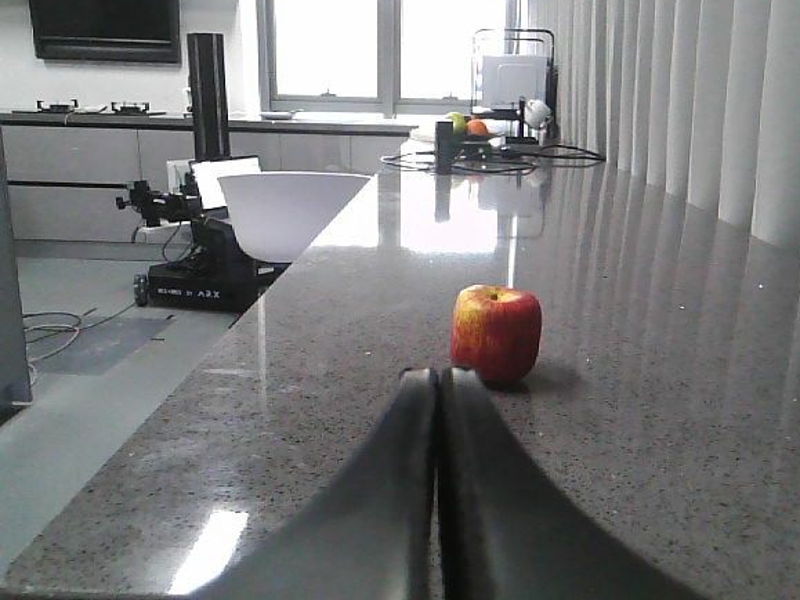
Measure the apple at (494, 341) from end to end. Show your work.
True size ≈ 7.3 cm
Edge pixels: (489, 382), (501, 286)
Apparent size = √((501 - 489)² + (382 - 286)²) = 97 px
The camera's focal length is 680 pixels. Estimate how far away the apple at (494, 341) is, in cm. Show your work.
Depth = focal length × true size / apparent size = 680 × 7.3 / 97 = 51.2 cm
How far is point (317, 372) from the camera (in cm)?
52.1
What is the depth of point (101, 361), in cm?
265.5
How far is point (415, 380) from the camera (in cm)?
11.7
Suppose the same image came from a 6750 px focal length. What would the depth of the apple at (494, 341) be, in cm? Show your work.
Depth = focal length × true size / apparent size = 6750 × 7.3 / 97 = 508.0 cm
